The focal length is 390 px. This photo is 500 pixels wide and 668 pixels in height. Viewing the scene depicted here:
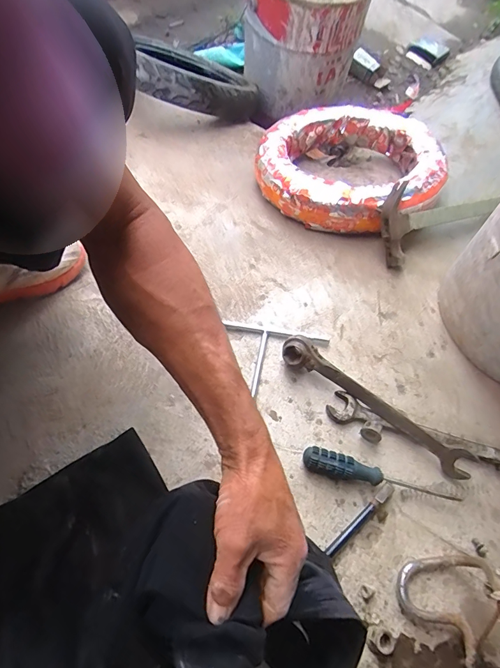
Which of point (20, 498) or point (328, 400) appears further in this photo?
point (328, 400)

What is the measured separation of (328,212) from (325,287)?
130 millimetres

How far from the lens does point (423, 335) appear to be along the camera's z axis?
23.51 inches

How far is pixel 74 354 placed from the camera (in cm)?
55.5

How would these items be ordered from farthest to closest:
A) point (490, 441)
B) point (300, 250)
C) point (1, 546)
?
point (300, 250) > point (490, 441) > point (1, 546)

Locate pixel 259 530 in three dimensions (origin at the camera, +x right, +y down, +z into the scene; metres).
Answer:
(0.007, 0.147, 0.292)

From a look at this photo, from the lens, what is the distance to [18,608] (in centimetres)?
36.6

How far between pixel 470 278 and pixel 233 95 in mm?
657

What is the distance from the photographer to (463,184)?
82.0 cm

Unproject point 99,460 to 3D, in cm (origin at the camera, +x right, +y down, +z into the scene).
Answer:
(-18.0, 15.1, 46.6)

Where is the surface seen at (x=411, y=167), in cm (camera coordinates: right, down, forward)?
(31.5, -32.3, 76.1)

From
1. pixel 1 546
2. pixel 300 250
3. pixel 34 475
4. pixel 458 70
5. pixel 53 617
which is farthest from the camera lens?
pixel 458 70

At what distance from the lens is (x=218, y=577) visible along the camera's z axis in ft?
0.947

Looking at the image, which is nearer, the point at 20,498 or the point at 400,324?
the point at 20,498

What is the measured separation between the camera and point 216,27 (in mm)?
1333

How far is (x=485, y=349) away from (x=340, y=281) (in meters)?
0.229

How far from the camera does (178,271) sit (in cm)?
33.9

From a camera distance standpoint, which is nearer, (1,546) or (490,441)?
(1,546)

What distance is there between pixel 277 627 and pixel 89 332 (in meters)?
0.435

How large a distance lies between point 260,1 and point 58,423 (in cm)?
97.3

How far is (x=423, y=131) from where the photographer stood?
749 mm

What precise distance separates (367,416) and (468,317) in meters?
0.210

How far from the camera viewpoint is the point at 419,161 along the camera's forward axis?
727mm
